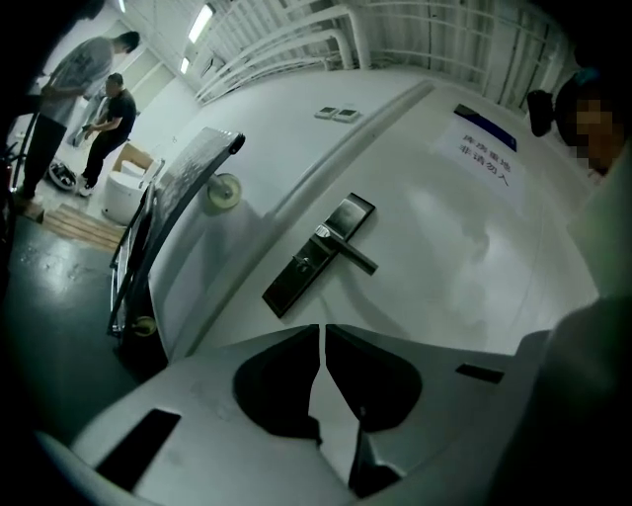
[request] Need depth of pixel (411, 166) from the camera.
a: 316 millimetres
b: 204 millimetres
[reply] a
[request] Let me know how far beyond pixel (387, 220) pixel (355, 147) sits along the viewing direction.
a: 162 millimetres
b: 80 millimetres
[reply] b
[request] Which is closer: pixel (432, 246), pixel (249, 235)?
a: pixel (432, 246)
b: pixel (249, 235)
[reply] a
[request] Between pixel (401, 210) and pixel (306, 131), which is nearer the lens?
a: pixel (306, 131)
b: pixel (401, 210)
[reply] b
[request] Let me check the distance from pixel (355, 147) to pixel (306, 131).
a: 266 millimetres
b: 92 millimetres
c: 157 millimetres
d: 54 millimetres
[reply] a
